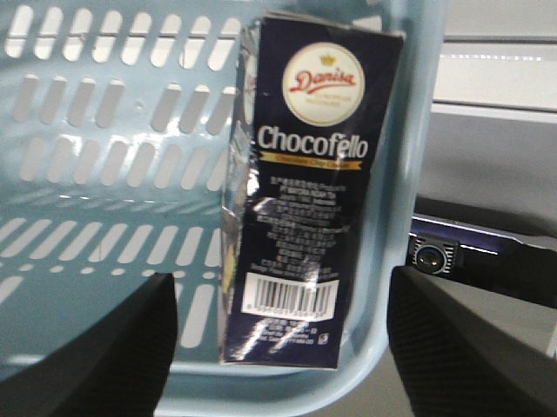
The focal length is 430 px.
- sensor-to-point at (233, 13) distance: 25.8 centimetres.
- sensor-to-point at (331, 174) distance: 12.7 centimetres.
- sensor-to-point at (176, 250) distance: 25.8 centimetres.
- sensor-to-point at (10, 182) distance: 29.8 centimetres.
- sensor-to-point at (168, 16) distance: 26.6 centimetres.
